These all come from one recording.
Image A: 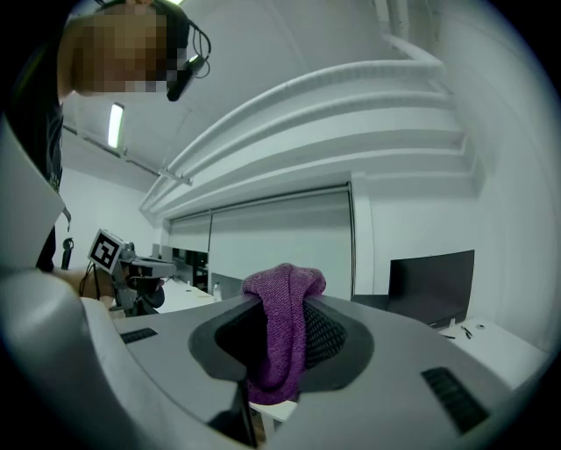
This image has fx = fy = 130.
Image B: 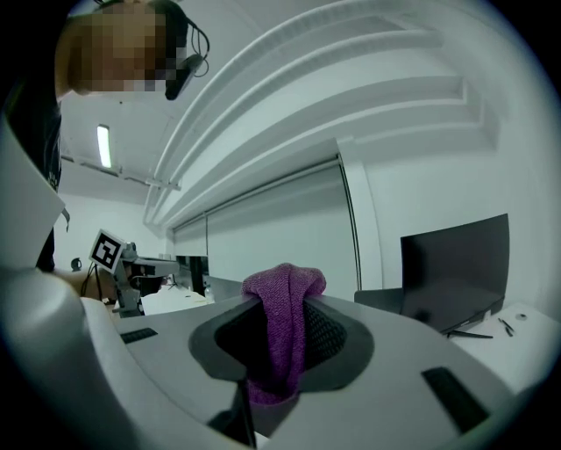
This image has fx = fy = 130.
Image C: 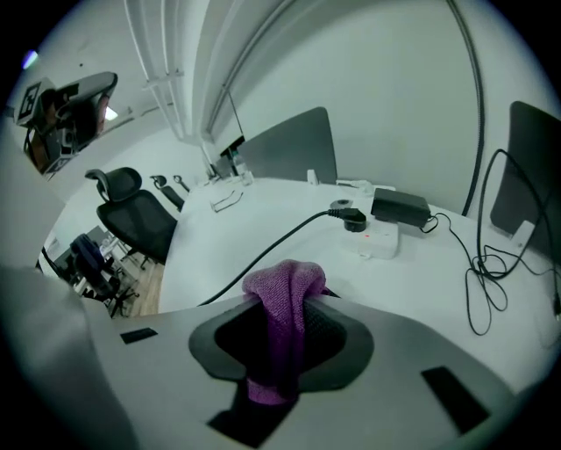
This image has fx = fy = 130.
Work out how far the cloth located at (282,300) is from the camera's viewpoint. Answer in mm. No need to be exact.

88 mm

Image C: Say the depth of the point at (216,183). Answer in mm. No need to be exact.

1455 mm

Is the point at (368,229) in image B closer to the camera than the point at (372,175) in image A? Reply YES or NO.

YES

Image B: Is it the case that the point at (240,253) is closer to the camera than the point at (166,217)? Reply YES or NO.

YES

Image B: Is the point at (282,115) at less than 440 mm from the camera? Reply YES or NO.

NO

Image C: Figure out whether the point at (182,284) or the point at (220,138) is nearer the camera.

the point at (182,284)

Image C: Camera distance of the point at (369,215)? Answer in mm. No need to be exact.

212 mm

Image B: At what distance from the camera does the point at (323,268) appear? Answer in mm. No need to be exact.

839 mm

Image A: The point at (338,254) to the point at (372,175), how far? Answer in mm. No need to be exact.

619 mm

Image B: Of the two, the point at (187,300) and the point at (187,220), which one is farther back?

the point at (187,220)

